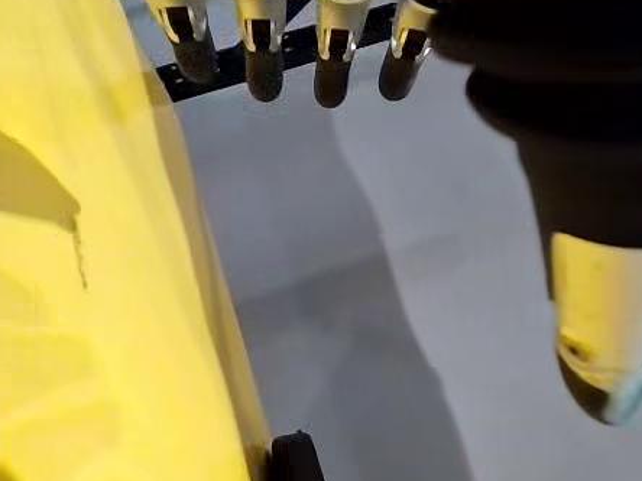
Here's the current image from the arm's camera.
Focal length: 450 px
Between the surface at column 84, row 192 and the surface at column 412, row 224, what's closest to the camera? surface at column 84, row 192
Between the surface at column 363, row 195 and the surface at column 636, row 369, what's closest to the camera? surface at column 636, row 369
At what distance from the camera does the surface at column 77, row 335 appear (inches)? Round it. 5
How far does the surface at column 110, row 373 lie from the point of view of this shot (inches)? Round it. 5
